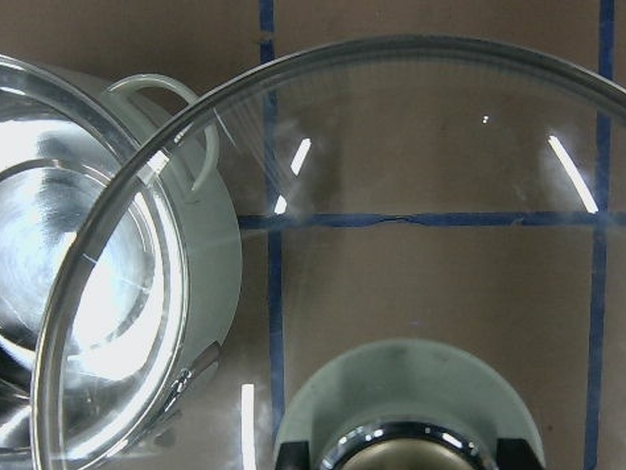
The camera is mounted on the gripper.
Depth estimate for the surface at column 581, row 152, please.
The surface at column 581, row 152 sits about 42.3 cm away.
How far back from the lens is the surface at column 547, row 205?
42.8 cm from the camera.
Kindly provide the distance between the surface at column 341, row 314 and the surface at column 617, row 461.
approx 23.6 cm
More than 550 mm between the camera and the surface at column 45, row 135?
No.
